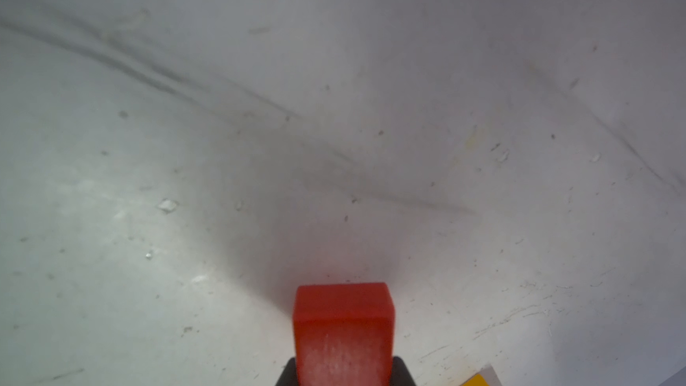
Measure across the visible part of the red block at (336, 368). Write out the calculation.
Actual size ≈ 2.9 cm
Opposite edges: (297, 370), (391, 367)
Apparent size = sqrt((391 - 297)^2 + (370 - 367)^2) = 94 px
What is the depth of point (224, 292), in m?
0.088
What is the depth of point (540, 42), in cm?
8.3
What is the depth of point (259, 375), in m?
0.113
